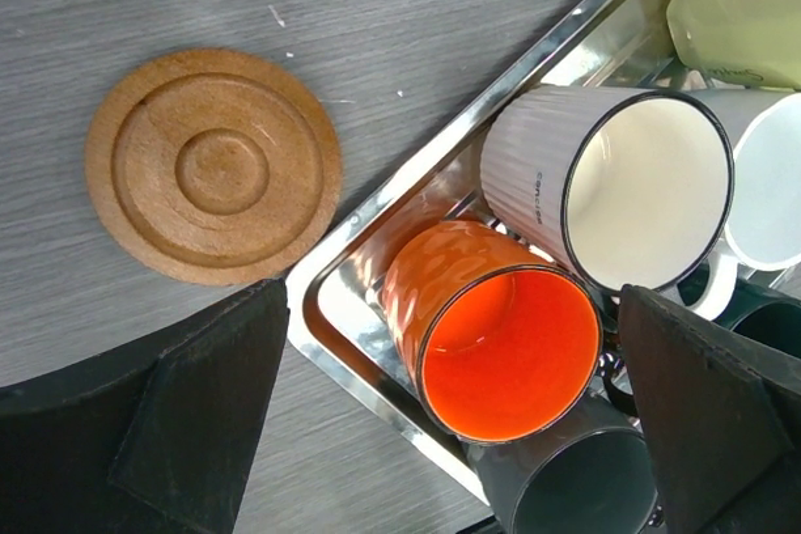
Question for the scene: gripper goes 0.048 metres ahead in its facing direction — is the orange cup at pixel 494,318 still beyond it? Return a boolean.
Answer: True
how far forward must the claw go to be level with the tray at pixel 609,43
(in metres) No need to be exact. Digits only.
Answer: 0.20
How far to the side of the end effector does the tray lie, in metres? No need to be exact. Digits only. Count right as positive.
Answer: 0.09
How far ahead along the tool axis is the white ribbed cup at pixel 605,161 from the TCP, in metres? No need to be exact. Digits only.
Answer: 0.15
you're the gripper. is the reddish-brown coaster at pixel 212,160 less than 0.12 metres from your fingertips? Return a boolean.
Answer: False
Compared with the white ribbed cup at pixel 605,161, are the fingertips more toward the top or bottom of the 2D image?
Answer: Bottom
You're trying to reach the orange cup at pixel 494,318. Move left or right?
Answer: right
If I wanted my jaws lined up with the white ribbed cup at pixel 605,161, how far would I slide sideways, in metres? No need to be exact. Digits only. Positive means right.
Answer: 0.09
